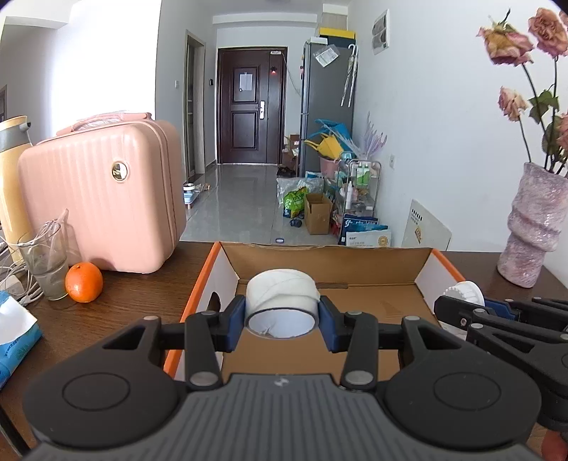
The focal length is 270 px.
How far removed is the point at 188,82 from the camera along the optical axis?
3036 mm

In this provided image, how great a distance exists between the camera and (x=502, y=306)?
0.132 metres

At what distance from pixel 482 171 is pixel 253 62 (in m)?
4.233

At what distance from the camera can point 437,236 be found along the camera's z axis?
1081 millimetres

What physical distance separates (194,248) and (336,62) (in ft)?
9.002

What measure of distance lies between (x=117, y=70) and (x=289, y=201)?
2.278 meters

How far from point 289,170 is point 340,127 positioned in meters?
1.677

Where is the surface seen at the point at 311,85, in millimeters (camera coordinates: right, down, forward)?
(311, -1604, 2493)

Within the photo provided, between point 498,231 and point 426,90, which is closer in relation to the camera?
point 498,231

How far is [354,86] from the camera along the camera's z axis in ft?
8.067

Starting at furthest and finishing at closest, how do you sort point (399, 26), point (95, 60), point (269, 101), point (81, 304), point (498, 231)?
point (269, 101)
point (95, 60)
point (399, 26)
point (498, 231)
point (81, 304)

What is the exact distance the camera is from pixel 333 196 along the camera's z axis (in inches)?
88.77

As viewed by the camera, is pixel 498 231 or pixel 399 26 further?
pixel 399 26

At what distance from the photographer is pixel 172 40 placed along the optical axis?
7.007 ft

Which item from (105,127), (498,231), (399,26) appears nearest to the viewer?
(105,127)

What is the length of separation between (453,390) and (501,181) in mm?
957

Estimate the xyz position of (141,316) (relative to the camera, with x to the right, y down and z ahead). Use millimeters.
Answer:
(-191, 108, 314)

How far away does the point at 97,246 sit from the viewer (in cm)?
35.1

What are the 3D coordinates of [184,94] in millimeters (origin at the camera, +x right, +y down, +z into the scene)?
(-1235, -1788, 2842)

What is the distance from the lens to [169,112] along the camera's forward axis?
2.520 m

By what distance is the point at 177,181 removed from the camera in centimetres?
41.5

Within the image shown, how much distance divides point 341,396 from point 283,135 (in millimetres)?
4668

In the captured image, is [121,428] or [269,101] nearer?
[121,428]
